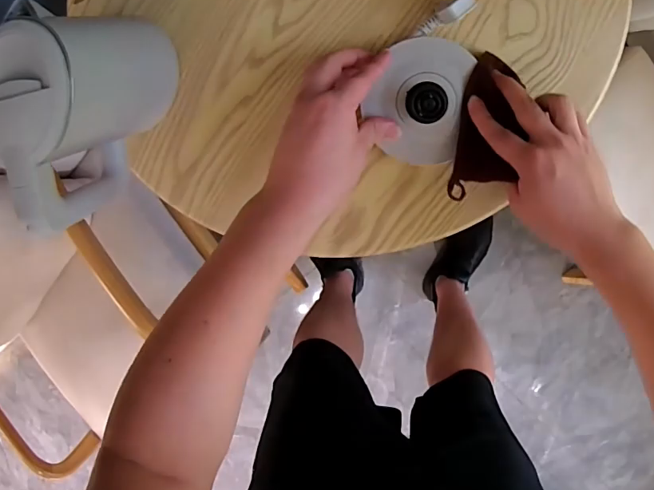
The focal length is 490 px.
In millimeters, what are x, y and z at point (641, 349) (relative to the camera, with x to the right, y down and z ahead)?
(250, 90, 332)

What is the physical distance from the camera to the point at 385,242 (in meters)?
0.495

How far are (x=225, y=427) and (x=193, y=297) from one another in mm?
104

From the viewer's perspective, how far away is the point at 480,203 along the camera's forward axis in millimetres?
466

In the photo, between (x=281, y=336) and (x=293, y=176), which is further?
(x=281, y=336)

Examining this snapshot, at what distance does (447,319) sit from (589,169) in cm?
75.2

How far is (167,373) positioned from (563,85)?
430 mm

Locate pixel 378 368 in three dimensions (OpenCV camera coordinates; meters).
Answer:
(0.142, 0.361, 1.400)

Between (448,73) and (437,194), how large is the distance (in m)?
0.122

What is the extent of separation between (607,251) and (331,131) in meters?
0.236

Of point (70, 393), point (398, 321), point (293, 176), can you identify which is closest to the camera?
point (293, 176)

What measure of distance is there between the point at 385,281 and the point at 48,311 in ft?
2.824

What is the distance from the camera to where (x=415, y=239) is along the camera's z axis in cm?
49.1

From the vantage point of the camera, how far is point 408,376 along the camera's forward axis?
4.536 ft

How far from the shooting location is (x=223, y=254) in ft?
1.223

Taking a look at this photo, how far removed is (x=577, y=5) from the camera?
385mm

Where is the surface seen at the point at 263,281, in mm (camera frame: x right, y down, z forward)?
(-48, 27, 369)

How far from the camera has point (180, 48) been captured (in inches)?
17.21

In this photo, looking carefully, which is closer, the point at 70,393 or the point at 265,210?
the point at 265,210

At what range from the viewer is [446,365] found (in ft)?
3.013

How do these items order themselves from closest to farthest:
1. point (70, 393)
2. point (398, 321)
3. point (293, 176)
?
1. point (293, 176)
2. point (70, 393)
3. point (398, 321)

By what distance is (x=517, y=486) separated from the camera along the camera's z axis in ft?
1.927
